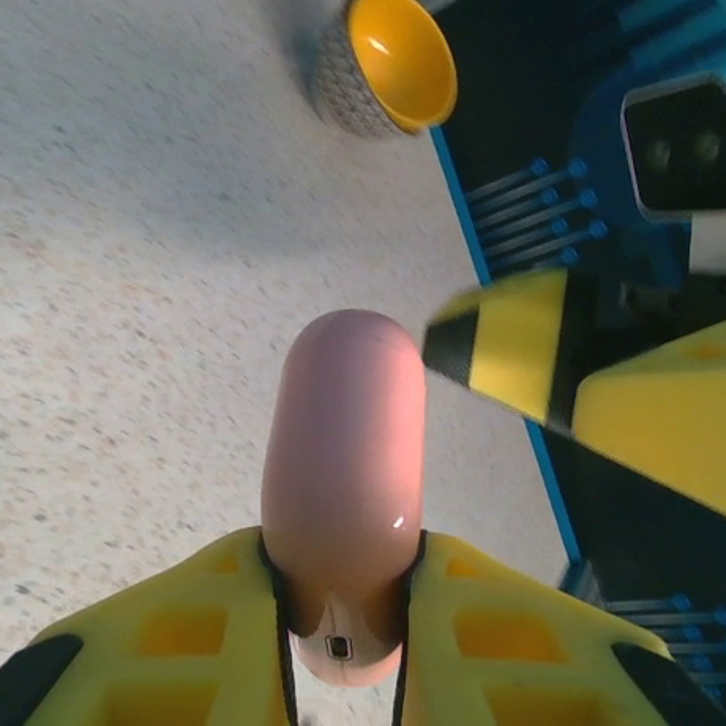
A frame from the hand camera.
- the closed salmon-pink charging case overall length: 54 millimetres
- width (the closed salmon-pink charging case): 21 millimetres
- nearest pick (the closed salmon-pink charging case, the orange bowl): The closed salmon-pink charging case
